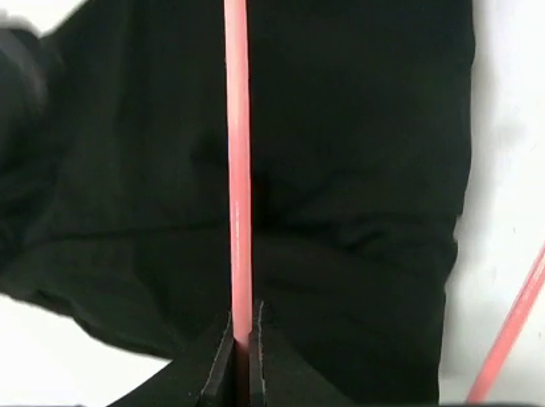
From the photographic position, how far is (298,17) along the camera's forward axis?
24.4 centimetres

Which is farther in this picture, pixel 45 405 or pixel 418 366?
pixel 45 405

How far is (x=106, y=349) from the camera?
0.437m

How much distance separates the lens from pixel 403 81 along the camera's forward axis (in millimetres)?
224

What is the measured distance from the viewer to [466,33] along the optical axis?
8.48 inches

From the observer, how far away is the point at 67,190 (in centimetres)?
34.7

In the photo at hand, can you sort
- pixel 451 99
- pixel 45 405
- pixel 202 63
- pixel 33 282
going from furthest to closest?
pixel 45 405
pixel 33 282
pixel 202 63
pixel 451 99

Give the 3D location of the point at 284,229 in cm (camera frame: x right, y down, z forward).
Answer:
(0.5, 1.3, 24.3)

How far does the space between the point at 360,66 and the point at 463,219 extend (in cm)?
8.4

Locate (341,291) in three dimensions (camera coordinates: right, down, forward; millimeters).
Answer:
(30, 38, 224)

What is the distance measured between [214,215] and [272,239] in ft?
0.120

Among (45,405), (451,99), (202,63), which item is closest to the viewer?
(451,99)

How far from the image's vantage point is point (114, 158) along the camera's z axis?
0.313 m

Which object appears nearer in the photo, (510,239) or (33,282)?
(510,239)

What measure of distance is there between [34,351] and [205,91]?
1.277 feet

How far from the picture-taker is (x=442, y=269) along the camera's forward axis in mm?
218

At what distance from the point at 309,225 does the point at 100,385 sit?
306 mm

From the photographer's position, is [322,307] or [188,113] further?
[188,113]

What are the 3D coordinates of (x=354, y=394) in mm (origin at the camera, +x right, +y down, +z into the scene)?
(36, 83, 221)

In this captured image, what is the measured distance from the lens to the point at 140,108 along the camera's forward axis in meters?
0.303

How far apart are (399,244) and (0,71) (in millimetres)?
156

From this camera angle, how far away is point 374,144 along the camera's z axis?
22.8cm

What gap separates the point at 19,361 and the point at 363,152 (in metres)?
0.491
